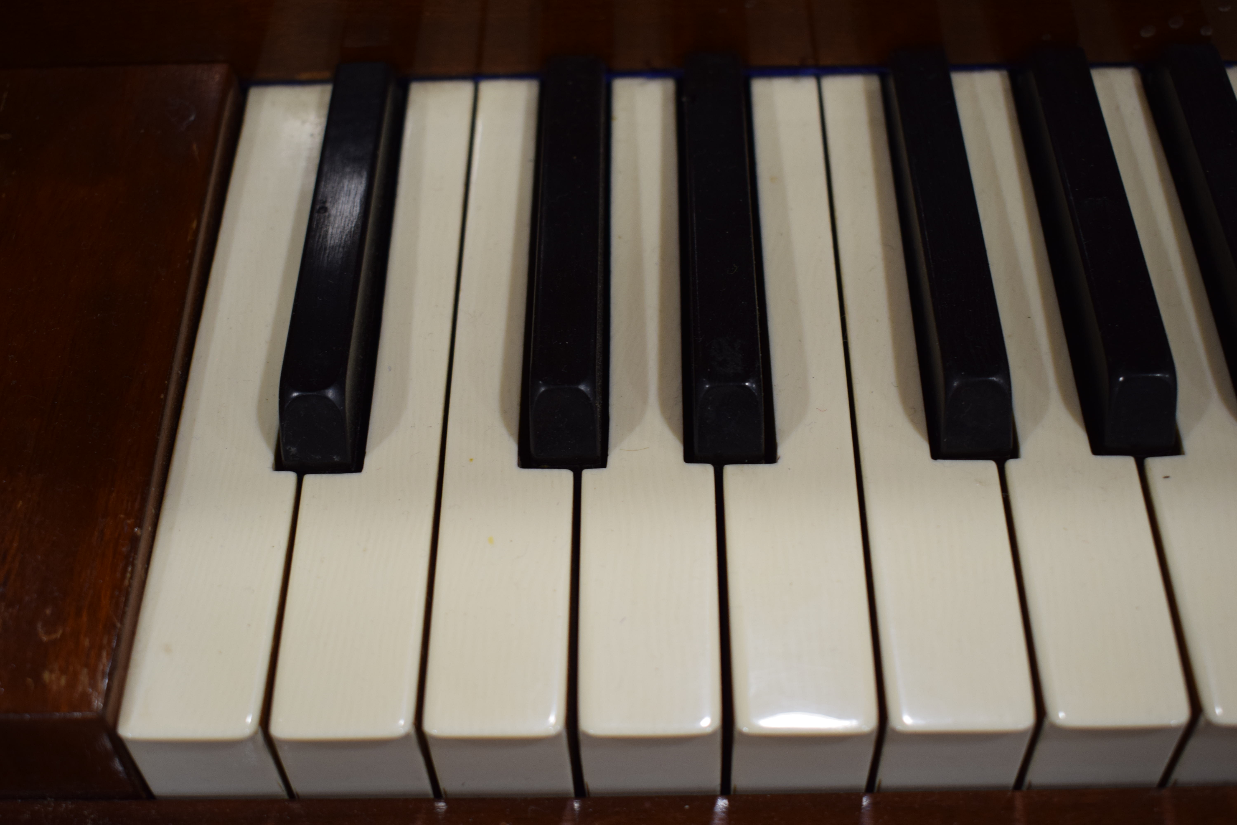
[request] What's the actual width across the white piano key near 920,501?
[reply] I'd estimate 0.023 meters.
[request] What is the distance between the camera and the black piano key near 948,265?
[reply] Roughly 0.278 meters.
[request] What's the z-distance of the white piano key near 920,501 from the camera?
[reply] Somewhere near 0.264 meters.
